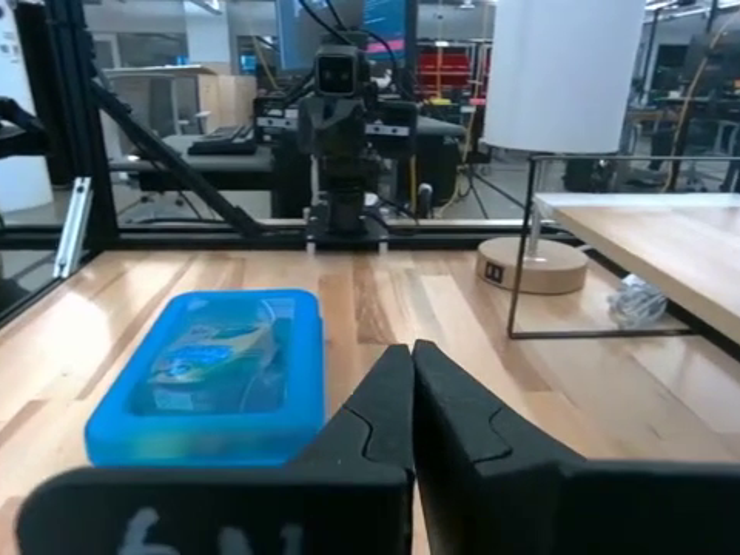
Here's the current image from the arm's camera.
Between the surface at (219, 393) and the surface at (148, 77), the one closer to the camera is the surface at (219, 393).
Between the surface at (500, 489) and the surface at (201, 71), the one closer to the camera is the surface at (500, 489).
Between the surface at (366, 244) and the surface at (201, 306), the one closer to the camera is the surface at (201, 306).
The surface at (676, 204) is at a depth of 42.3 cm.
